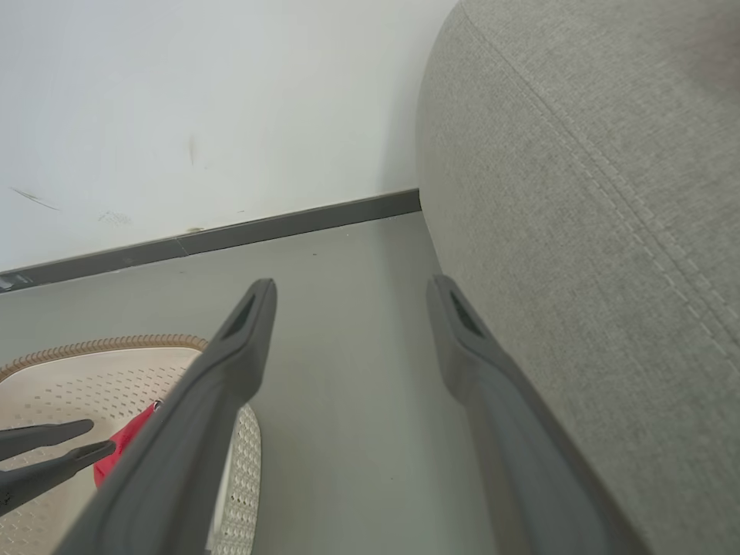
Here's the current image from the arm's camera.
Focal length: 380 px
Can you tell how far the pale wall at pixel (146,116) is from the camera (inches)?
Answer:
16.2 inches, roughly.
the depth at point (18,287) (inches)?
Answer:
Depth: 23.7 inches.
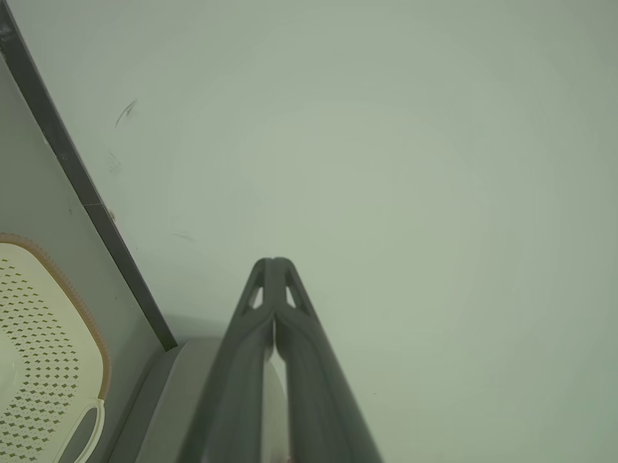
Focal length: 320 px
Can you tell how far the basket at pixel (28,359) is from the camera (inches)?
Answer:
16.0 inches, roughly.
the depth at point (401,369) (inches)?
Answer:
Depth: 31.2 inches.
